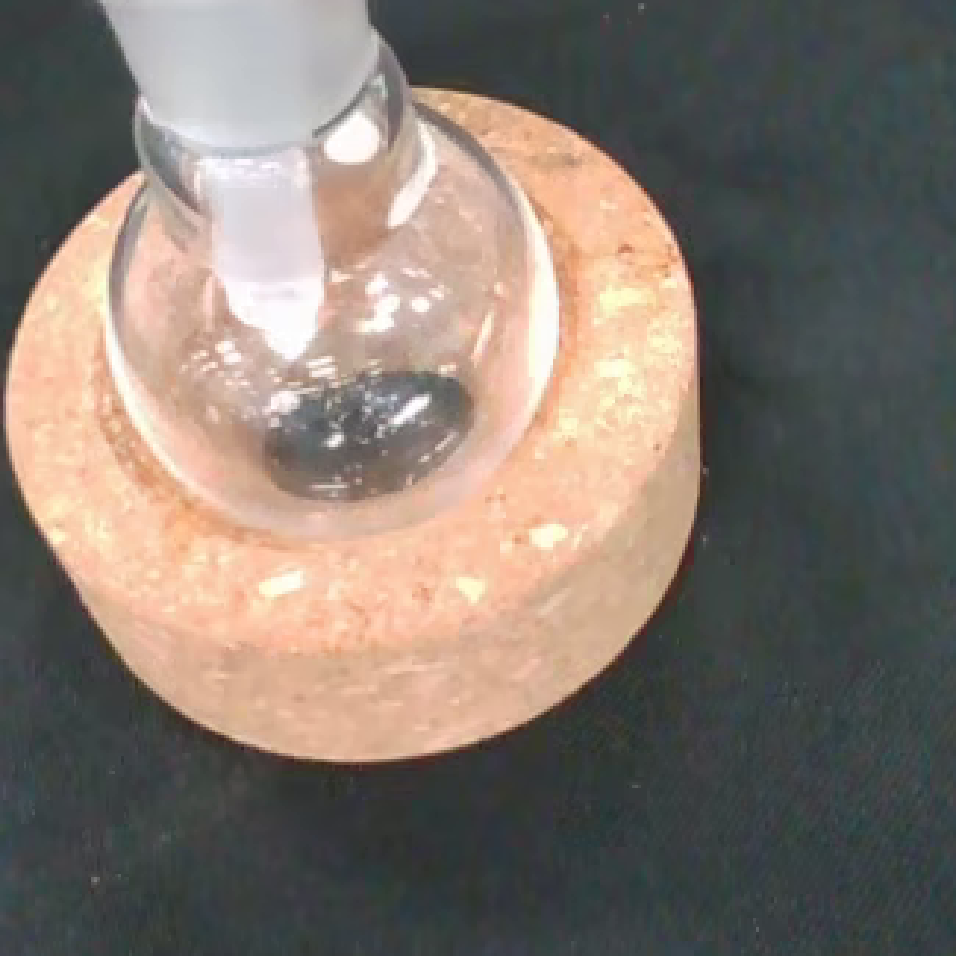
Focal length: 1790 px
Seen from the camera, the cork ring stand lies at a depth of 179 millimetres.
